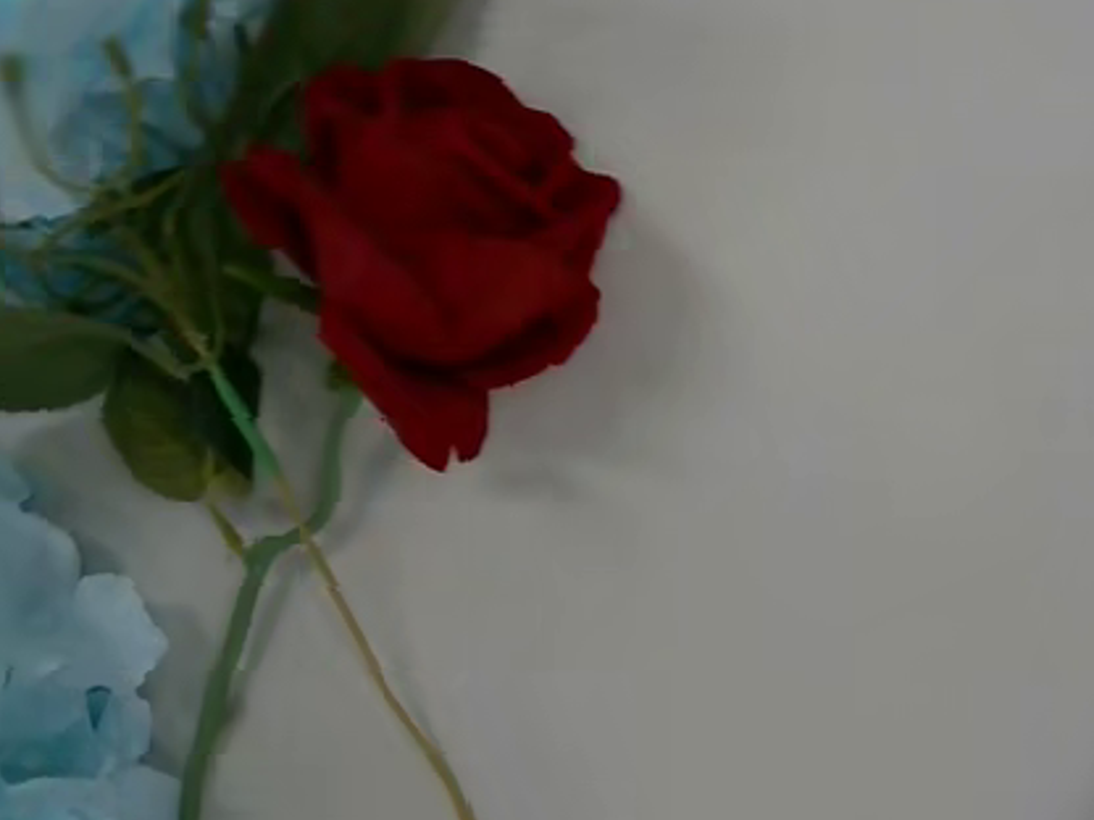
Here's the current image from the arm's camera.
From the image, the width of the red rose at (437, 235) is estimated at 0.081 m.
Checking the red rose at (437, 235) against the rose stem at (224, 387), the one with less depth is the red rose.
